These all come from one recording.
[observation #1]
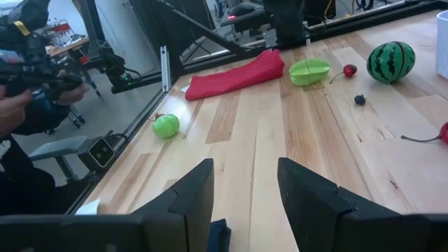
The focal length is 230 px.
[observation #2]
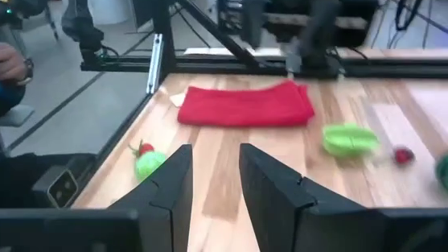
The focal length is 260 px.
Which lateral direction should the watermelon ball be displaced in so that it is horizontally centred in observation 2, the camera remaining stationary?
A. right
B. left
A
